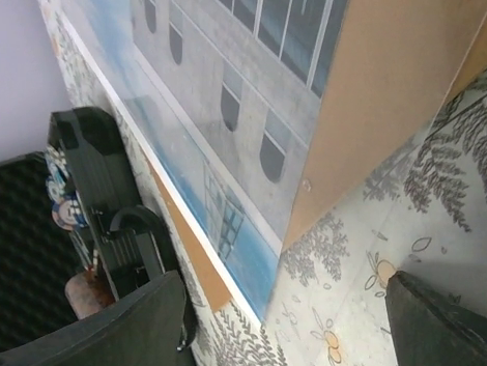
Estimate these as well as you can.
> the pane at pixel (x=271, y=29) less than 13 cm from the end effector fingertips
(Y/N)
Y.
